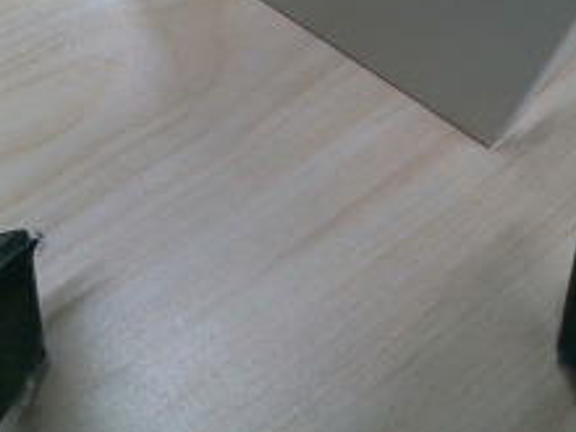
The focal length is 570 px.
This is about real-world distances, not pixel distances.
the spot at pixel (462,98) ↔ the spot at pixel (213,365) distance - 0.071 metres
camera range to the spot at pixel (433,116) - 0.126 metres
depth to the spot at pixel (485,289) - 0.109 metres
